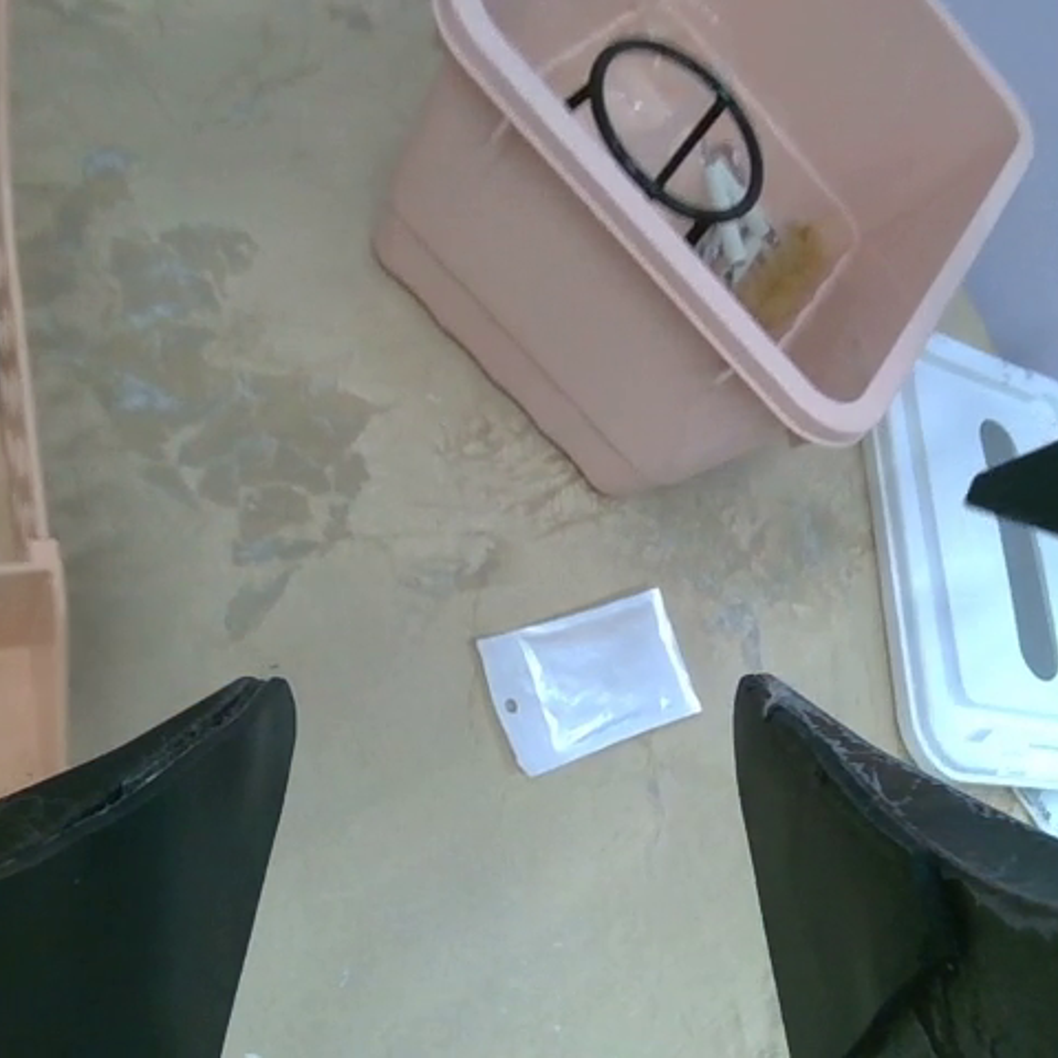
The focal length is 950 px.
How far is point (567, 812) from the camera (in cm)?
38.9
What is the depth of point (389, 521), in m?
0.389
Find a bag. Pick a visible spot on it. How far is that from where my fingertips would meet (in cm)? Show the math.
Where the fingertips would meet: at (508, 698), depth ≈ 14.8 cm
Bag: at (591, 679), depth ≈ 40.8 cm
Ahead = object depth − fingertip depth = 40.8 − 14.8 = 26.0 cm
Right of the fingertips ≈ 2.2 cm
Down from the fingertips ≈ 3.6 cm
Total distance = √(ahead² + right² + down²) = √(26.0² + 2.2² + 3.6²) = 26.3 cm
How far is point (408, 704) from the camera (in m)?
0.369
